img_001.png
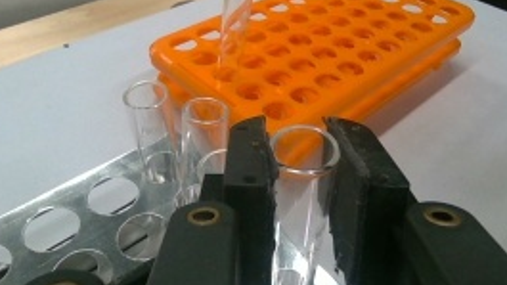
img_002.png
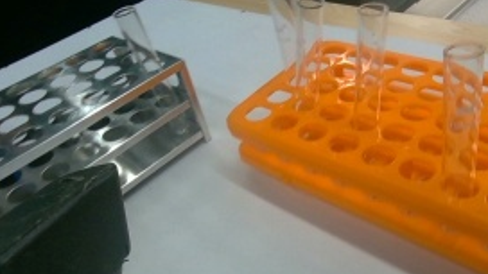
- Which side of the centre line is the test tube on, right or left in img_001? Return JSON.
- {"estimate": "left"}
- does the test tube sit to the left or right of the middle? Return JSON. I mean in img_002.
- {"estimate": "right"}
